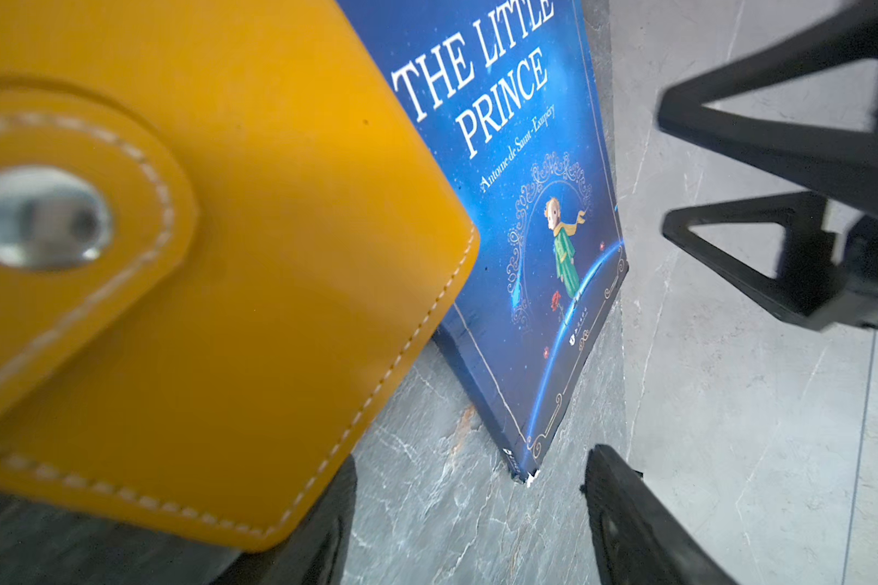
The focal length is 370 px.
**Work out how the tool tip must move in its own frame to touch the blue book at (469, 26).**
Right 0.1 cm, up 9.9 cm and forward 7.9 cm

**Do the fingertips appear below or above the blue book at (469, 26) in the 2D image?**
Below

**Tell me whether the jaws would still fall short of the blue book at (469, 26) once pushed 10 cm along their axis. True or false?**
False

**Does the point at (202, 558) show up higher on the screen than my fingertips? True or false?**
False

